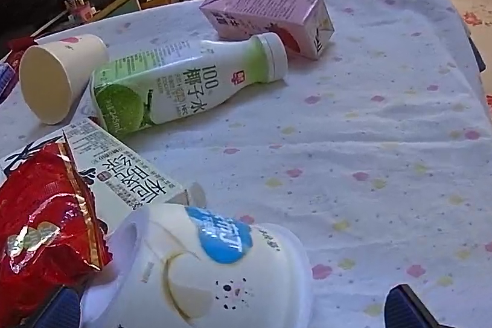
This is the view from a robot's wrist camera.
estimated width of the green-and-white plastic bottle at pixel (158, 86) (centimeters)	5.5
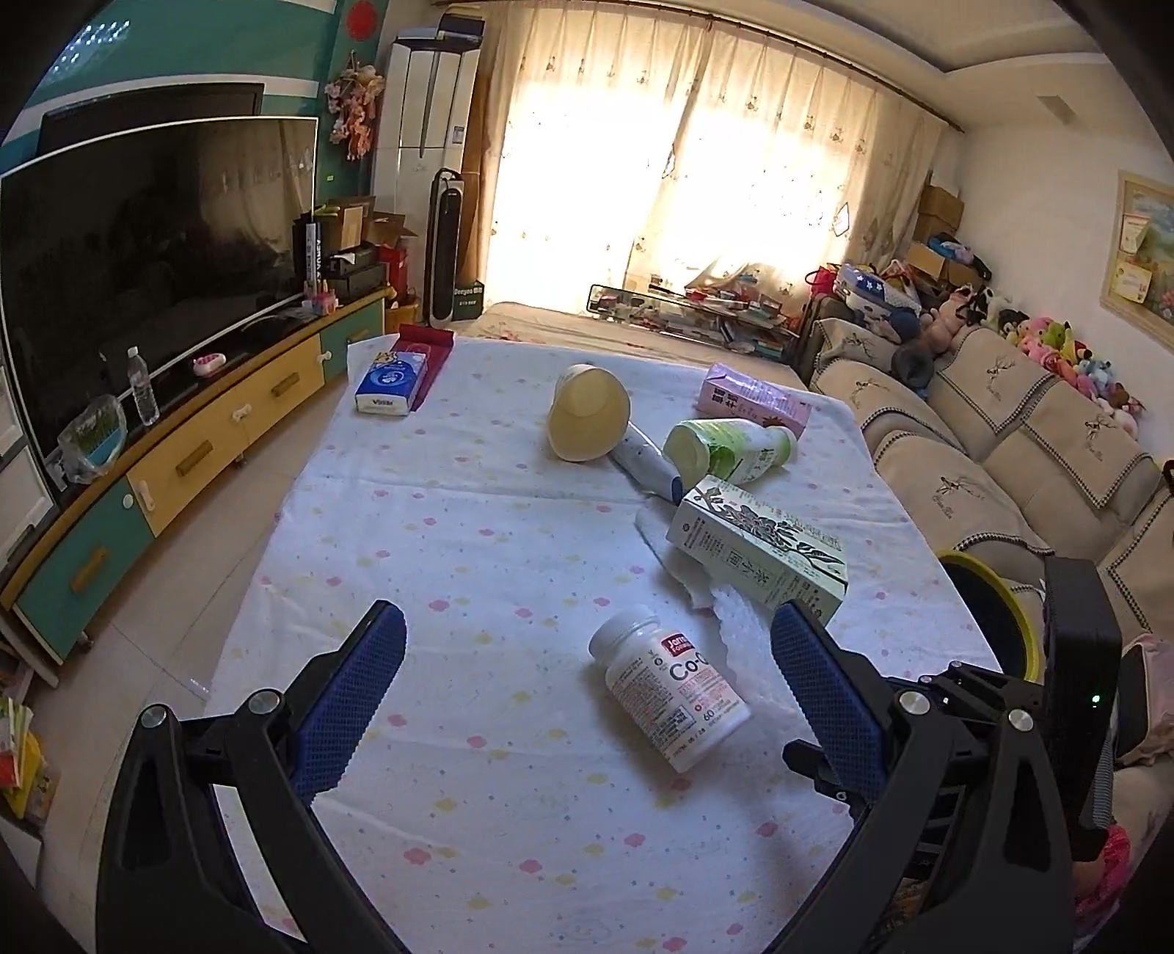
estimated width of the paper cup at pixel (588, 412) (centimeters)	6.3
